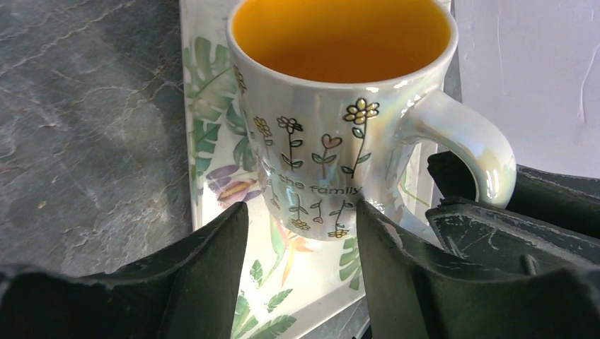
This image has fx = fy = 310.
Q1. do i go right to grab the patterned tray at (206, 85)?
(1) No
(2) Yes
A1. (1)

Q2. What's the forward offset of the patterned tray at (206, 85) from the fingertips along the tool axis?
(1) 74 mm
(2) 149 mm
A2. (1)

